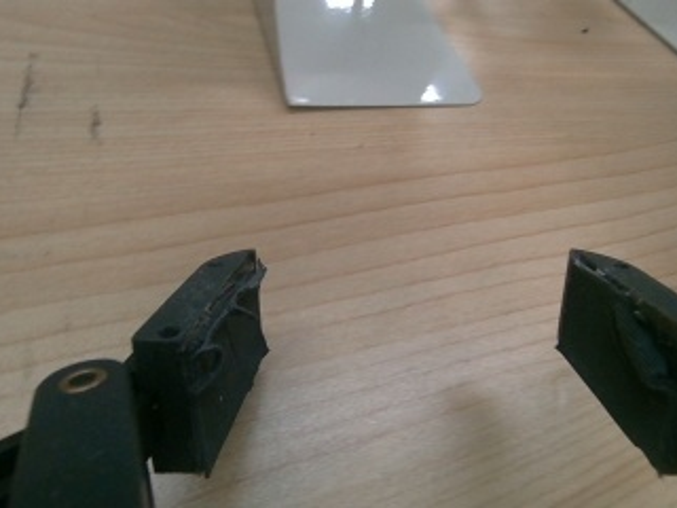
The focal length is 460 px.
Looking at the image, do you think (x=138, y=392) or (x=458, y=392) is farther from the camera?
(x=458, y=392)

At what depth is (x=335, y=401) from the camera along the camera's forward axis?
0.113m

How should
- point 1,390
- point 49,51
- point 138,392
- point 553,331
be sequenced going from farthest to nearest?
1. point 49,51
2. point 553,331
3. point 1,390
4. point 138,392

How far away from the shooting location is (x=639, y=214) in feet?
0.542

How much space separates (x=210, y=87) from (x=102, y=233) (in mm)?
70

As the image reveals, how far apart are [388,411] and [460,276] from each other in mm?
48

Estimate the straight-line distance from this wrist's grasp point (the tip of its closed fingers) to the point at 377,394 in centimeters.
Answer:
2.8

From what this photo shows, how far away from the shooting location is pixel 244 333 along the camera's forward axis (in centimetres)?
8.5

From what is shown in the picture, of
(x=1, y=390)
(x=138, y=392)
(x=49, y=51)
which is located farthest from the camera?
(x=49, y=51)

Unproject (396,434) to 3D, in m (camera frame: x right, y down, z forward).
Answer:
(0.014, 0.044, 0.110)

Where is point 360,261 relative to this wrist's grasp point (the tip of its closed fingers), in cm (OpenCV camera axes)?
(-0.9, -0.5, 2.4)

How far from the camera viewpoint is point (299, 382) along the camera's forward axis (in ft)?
0.375

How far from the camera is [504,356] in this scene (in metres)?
0.126

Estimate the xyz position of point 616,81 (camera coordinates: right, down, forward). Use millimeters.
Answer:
(136, -85, 217)

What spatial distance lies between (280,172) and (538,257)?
8.9 centimetres

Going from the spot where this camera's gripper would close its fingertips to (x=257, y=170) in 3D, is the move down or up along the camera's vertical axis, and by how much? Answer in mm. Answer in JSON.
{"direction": "up", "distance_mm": 35}

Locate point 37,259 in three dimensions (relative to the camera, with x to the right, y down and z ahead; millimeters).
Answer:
(-78, 1, 122)

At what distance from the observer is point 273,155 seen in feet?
0.507

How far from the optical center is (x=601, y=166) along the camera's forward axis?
0.584 ft

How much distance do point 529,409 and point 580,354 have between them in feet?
0.115

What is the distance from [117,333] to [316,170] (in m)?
0.077

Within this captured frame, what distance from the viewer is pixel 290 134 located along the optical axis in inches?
6.34

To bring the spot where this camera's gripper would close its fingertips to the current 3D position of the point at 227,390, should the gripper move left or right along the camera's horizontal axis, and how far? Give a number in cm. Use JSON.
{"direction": "left", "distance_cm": 3.4}

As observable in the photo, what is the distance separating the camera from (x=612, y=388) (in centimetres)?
8.0

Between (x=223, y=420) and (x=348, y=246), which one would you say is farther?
(x=348, y=246)

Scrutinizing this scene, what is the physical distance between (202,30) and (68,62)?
0.167ft

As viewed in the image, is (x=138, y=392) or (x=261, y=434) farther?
(x=261, y=434)
